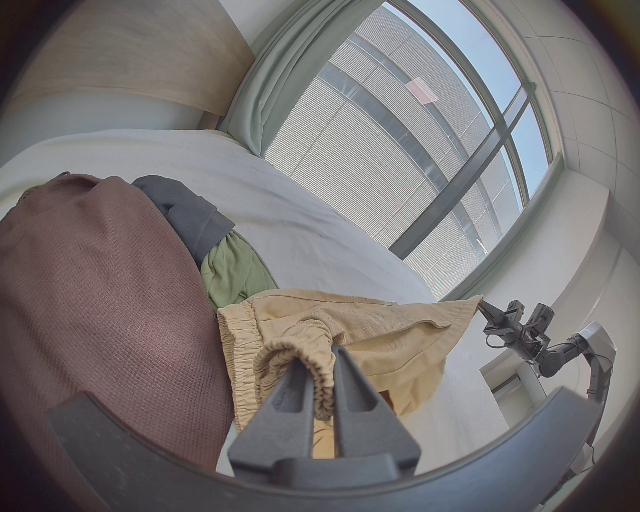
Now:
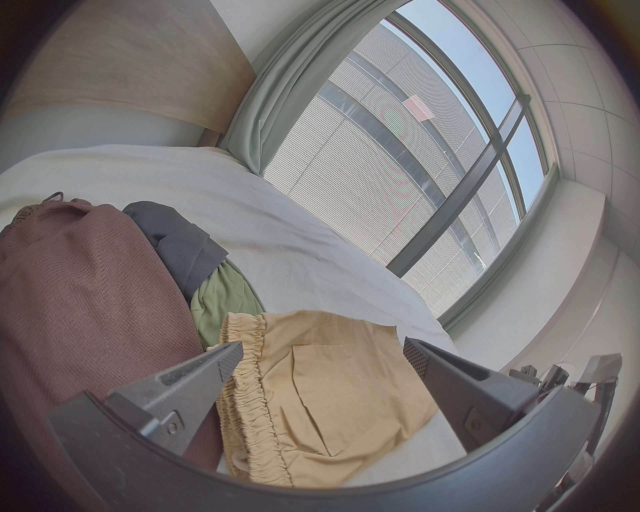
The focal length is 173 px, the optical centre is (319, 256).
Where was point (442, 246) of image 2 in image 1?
[443, 230]
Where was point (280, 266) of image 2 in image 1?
[285, 241]
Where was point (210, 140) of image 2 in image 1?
[210, 123]
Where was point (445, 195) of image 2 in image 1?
[448, 179]
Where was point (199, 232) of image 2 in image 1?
[207, 203]
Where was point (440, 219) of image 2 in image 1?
[442, 203]
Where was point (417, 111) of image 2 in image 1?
[420, 94]
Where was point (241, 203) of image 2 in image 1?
[244, 182]
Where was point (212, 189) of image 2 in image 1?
[216, 168]
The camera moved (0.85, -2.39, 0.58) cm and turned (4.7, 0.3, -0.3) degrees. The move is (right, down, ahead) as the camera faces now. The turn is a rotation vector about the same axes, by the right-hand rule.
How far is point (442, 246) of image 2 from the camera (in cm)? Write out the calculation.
Same point in image 1: (443, 230)
Lens distortion: too large to triangulate
Depth by eye ≈ 136.7 cm
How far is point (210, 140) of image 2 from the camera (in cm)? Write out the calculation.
Same point in image 1: (210, 123)
Lens distortion: too large to triangulate
Depth by eye ≈ 72.8 cm
